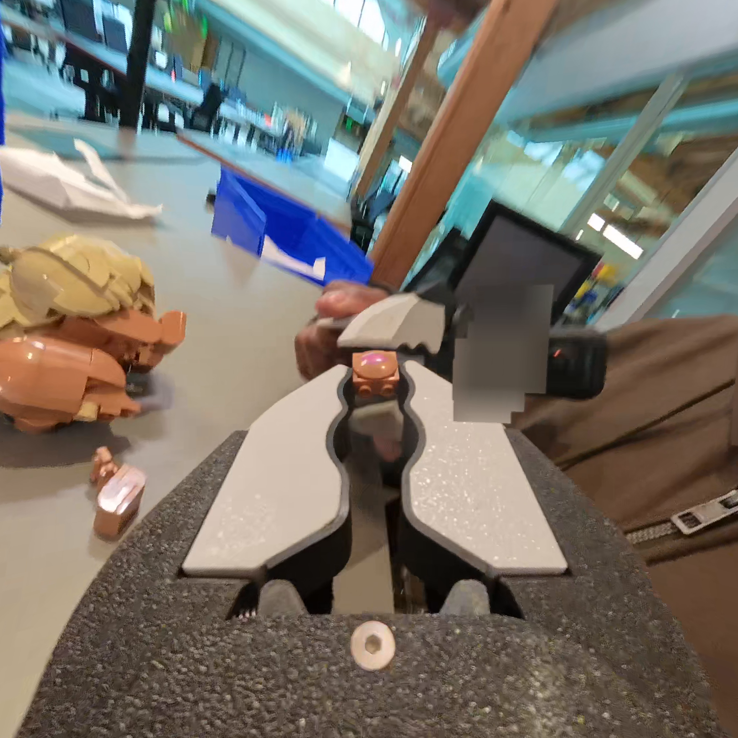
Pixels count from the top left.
depth to the half-built model at 67,332 (cm): 18.8
the little brown brick at 375,374 z distance from camera (cm): 12.6
the small brown chunk at 116,498 depth (cm): 15.3
depth of the grey desk at 33,574 (cm): 13.2
the blue plastic bin at 289,237 range from camera (cm): 85.9
lens-to-spot at pixel 343,432 distance (cm): 10.2
the spot at pixel 44,28 or the spot at pixel 36,528 farther away: spot at pixel 44,28
the spot at pixel 120,16 vs the spot at pixel 528,184 closest: spot at pixel 528,184
